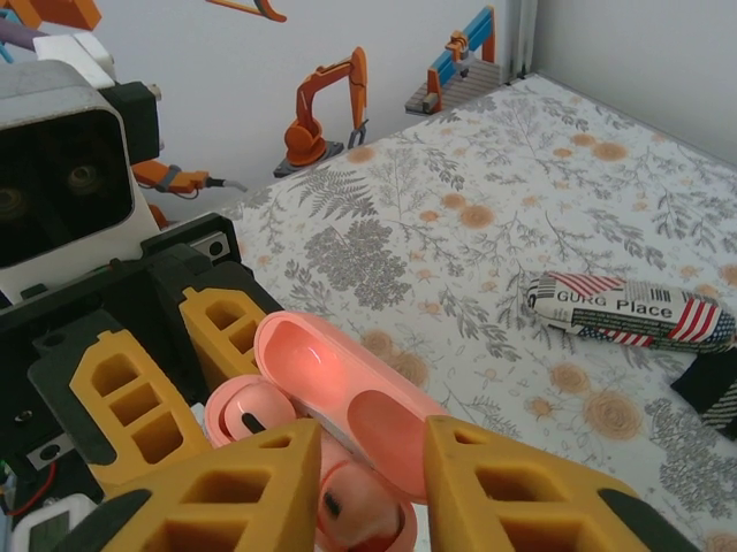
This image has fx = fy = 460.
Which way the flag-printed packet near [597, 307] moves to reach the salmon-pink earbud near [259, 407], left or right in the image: left.
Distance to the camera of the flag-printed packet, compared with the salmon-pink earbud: farther.
